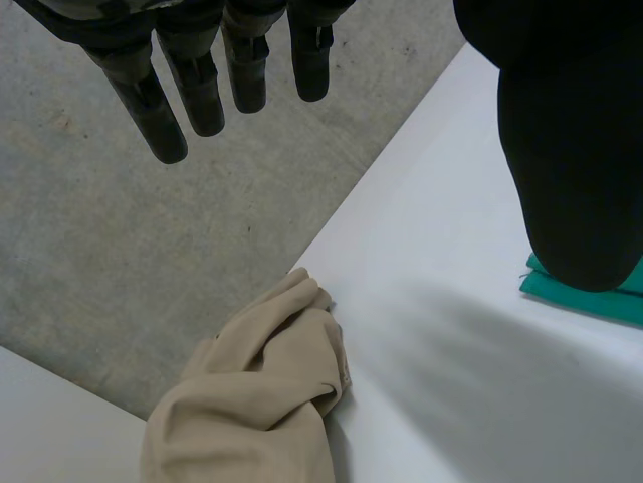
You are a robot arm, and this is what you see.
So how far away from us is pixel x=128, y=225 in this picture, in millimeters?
610 mm
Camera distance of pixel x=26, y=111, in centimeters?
55.1 cm
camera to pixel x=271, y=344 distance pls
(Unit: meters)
0.348 m
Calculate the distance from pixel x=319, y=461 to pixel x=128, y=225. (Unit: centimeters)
50.5 cm
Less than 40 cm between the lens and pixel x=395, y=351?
yes
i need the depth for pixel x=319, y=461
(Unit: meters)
0.237 m
